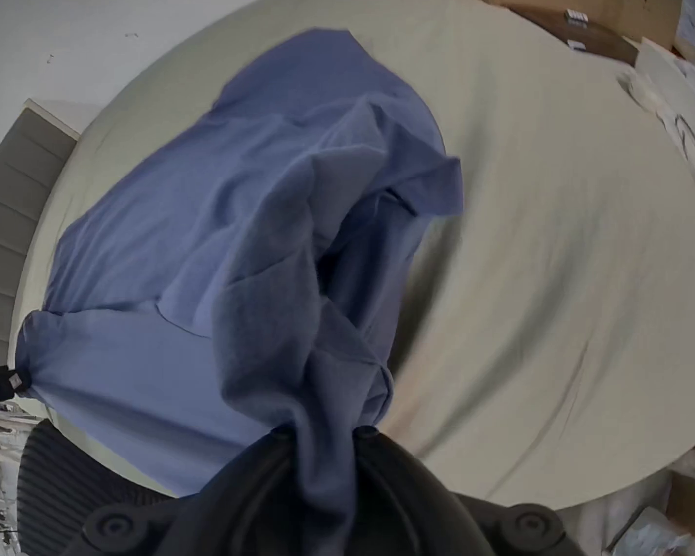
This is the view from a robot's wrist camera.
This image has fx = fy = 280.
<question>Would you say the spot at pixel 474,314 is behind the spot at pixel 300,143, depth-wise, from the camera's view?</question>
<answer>nope</answer>
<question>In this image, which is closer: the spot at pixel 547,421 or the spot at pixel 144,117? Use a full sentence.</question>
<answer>For the spot at pixel 547,421 versus the spot at pixel 144,117, closer to the camera is the spot at pixel 547,421.</answer>
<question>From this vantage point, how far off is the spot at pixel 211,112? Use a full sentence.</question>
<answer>The distance from the camera to the spot at pixel 211,112 comes out to 0.267 meters.</answer>
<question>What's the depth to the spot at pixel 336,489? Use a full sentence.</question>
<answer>The estimated depth of the spot at pixel 336,489 from the camera is 0.072 meters.</answer>
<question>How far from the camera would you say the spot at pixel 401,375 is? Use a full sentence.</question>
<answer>From the look of it, the spot at pixel 401,375 is 0.139 meters from the camera.</answer>
